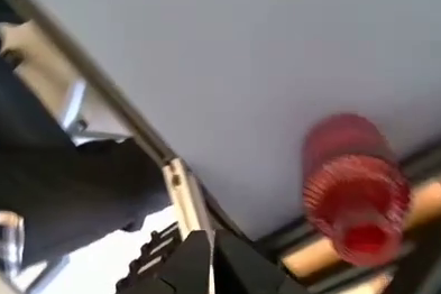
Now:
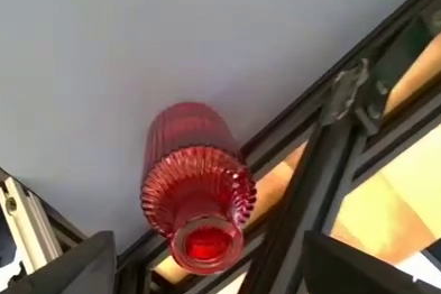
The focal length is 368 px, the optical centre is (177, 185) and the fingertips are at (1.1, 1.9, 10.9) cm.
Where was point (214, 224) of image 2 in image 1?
[376, 223]
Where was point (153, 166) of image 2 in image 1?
[317, 167]
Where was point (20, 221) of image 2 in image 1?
[182, 195]
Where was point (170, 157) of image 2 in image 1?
[334, 161]
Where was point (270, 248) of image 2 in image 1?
[423, 256]
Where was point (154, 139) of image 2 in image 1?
[316, 143]
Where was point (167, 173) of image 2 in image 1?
[332, 174]
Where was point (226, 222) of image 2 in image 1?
[387, 223]
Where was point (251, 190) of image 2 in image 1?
[408, 200]
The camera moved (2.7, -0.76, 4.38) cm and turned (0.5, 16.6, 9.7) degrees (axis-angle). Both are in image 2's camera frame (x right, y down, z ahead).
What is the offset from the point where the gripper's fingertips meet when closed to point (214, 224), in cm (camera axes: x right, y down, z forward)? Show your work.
In image 1: (376, 223)
Lens distortion: small
Corrected for the turn = (376, 223) rotated by (-0.5, -16.6, -9.7) degrees = (258, 200)
Parallax in x = 258 - 214 = 44 px
Pixels from centre = 258 - 177 = 81 px
Depth = (focal length * move right - pixels from centre * move ahead) / parallax = (368 * 2.7 - 81 * 4.38) / 44 = (993.6 - 354.78) / 44 = 638.82 / 44 = 14.5 cm
Right of the camera = (x - centre x) * depth / focal length = (214 - 177) * 14.5 / 368 = 1.5 cm
Down from the camera = (y - centre y) * depth / focal length = (224 - 185) * 14.5 / 368 = 1.5 cm
Offset = (right, down, depth) - fingertips = (1.5, 1.5, 14.5) - (1.1, 1.9, 10.9) = (0.4, -0.4, 3.6) cm
Would the fingertips close on that exact spot? no
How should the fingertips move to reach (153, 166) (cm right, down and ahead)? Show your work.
In image 1: (317, 167)
Lens distortion: small
Corrected for the turn = (317, 167) rotated by (-0.5, -16.6, -9.7) degrees = (200, 158)
Parallax in x = 200 - 153 = 47 px
Pixels from centre = 200 - 177 = 23 px
Depth = (focal length * move right - pixels from centre * move ahead) / parallax = (368 * 2.7 - 23 * 4.38) / 47 = (993.6 - 100.74) / 47 = 892.86 / 47 = 19.0 cm
Right of the camera = (x - centre x) * depth / focal length = (153 - 177) * 19.0 / 368 = -1.2 cm
Down from the camera = (y - centre y) * depth / focal length = (166 - 185) * 19.0 / 368 = -1.0 cm
Offset = (right, down, depth) - fingertips = (-1.2, -1.0, 19.0) - (1.1, 1.9, 10.9) = (-2.3, -2.9, 8.1) cm
Would the fingertips close on that exact spot? no
